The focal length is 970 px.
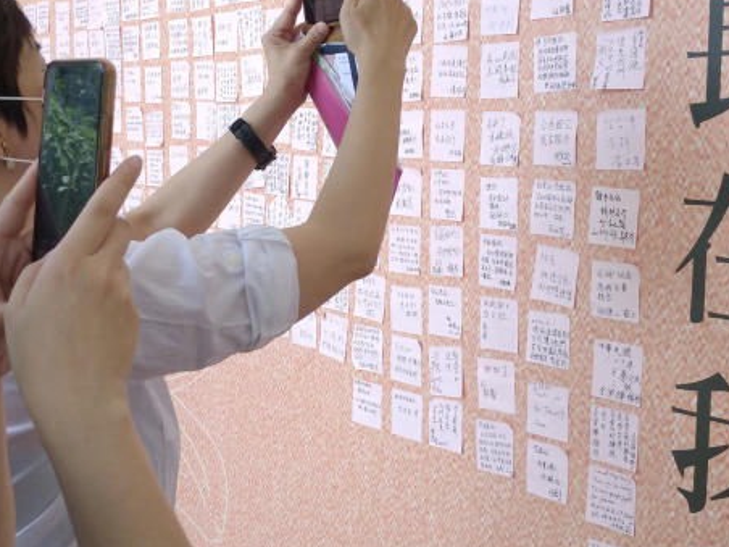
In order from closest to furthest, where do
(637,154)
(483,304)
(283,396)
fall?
(637,154)
(483,304)
(283,396)

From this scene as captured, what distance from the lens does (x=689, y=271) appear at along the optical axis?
96 cm

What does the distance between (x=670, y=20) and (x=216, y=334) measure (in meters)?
0.53

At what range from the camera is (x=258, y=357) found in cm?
157

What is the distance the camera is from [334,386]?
4.69 feet

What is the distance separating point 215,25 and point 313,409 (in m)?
0.64

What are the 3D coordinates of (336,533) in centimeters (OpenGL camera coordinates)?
(-4, -38, -144)

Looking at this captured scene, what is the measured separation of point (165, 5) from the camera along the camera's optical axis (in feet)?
5.50

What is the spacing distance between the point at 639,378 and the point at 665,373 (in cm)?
3

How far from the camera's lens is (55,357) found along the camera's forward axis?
0.62 meters

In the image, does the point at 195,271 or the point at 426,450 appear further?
the point at 426,450

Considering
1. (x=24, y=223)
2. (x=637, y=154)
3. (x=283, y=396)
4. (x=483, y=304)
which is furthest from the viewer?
(x=283, y=396)

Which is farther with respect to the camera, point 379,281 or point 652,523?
point 379,281

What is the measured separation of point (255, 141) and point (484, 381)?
1.32 ft

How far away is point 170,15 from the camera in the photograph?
167 centimetres

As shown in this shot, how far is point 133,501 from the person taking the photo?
1.98 ft

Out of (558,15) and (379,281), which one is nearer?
(558,15)

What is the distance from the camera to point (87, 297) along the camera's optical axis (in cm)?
62

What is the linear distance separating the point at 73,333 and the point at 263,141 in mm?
521

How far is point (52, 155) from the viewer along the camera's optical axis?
30.2 inches

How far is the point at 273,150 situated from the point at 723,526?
62 centimetres

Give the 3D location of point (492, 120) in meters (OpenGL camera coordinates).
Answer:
(0.15, 0.18, -1.13)

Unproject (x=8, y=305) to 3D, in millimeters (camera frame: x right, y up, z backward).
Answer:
(-237, -21, -645)
